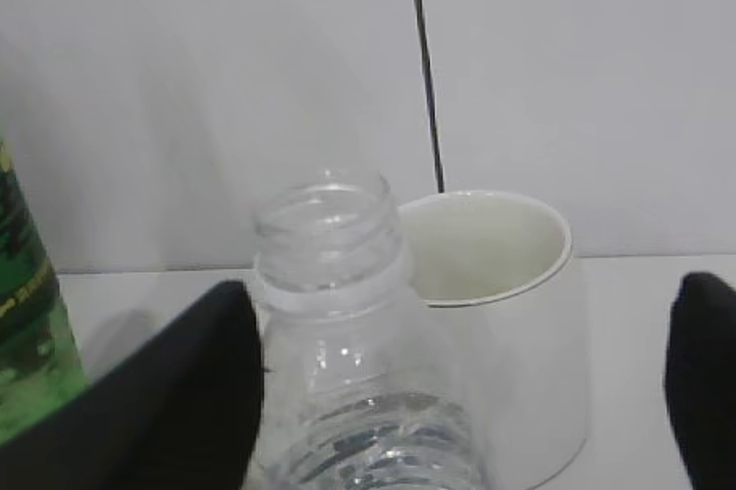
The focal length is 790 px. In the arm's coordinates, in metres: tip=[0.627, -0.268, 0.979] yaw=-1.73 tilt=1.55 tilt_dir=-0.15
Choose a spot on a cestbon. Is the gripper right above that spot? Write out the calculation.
Cestbon: pixel (366, 448)
Going straight down, the gripper lands: below the image
Offset right in the image ≈ -0.027 m
Offset up in the image ≈ 0.027 m
Image right, in the arm's axes = (cos(yaw), sin(yaw)) = (cos(-1.73), sin(-1.73)) = (-0.159, -0.987)
Image up, in the arm's axes = (-sin(yaw), cos(yaw)) = (0.987, -0.159)
Move = offset right × image right + offset up × image up = -0.027 × (-0.159, -0.987) + 0.027 × (0.987, -0.159) = (0.031, 0.022) m
Target = tip + move = (0.627, -0.268) + (0.031, 0.022) = (0.658, -0.246) m
Distance to move = √(0.031² + 0.022²) = 0.038 m
Lined up (within 0.02 m)? 0.038 ≥ 0.02, so no
